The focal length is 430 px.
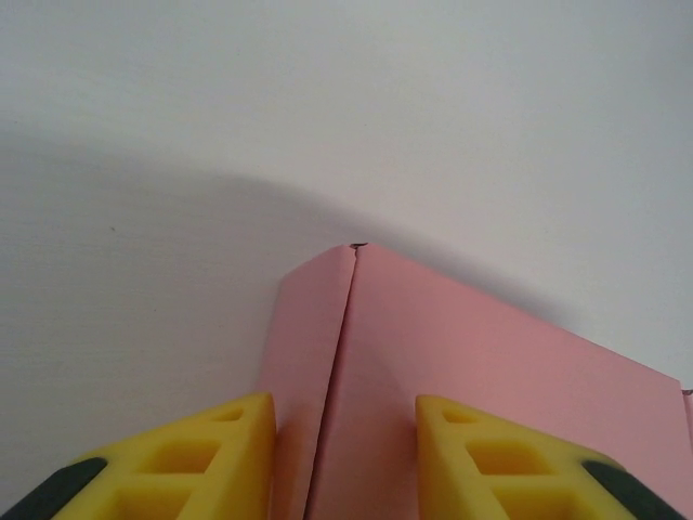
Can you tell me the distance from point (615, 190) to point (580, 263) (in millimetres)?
70

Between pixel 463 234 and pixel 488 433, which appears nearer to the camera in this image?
pixel 488 433

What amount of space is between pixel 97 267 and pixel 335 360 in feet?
0.217

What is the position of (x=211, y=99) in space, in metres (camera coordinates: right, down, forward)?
(-0.041, -0.050, 0.132)

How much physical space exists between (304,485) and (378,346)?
3.3 centimetres

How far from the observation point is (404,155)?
172 millimetres

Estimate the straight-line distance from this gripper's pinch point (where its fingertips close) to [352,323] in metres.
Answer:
0.021

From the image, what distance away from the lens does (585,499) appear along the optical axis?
56 millimetres

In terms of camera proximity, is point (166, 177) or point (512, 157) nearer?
point (166, 177)

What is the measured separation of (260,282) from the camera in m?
0.131

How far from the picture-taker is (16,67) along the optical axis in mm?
106

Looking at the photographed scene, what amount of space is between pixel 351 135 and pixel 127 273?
3.60 inches

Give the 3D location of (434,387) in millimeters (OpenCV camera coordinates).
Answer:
(23, 31, 104)

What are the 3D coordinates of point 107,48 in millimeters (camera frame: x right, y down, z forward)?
(-66, -60, 118)

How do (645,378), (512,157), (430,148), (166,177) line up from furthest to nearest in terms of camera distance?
(512,157) → (430,148) → (645,378) → (166,177)

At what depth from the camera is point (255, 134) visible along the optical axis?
5.45 inches

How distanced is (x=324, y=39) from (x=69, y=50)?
0.086 meters

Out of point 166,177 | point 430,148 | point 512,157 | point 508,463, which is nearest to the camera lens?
point 508,463

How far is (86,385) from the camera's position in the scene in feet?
0.338

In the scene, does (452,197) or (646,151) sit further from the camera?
(646,151)

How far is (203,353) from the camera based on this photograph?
11.9cm

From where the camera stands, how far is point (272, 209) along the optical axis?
137mm

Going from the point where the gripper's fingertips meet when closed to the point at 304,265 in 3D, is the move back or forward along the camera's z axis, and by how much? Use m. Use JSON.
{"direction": "forward", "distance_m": 0.031}

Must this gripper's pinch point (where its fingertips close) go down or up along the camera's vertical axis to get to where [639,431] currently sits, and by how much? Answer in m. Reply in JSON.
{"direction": "down", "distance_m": 0.023}

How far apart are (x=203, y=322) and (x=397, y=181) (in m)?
0.092

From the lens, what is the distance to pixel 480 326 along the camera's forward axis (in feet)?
0.386

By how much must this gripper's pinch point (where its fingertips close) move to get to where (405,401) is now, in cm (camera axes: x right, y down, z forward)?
(1.3, -0.2, 0.5)
